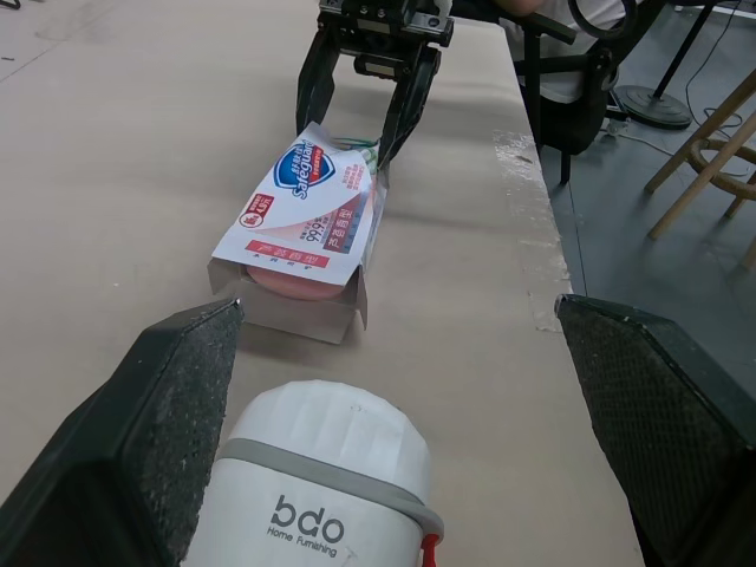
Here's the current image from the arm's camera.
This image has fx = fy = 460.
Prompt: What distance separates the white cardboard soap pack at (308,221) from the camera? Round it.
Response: Roughly 20cm.

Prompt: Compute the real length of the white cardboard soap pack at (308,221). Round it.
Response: 9cm, roughly.

